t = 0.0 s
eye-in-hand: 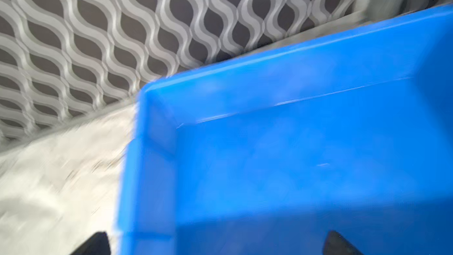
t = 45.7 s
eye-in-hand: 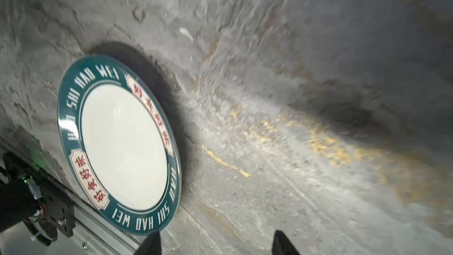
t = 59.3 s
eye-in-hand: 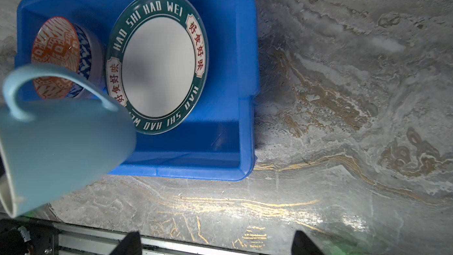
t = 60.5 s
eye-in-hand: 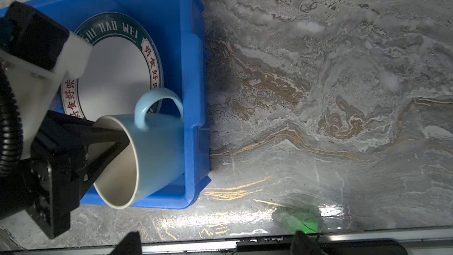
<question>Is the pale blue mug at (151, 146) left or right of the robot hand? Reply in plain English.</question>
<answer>Looks like left.</answer>
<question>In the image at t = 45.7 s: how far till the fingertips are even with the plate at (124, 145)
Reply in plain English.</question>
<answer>0.130m.</answer>
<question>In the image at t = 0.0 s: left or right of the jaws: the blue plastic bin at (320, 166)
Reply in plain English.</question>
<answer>Right, I think.</answer>
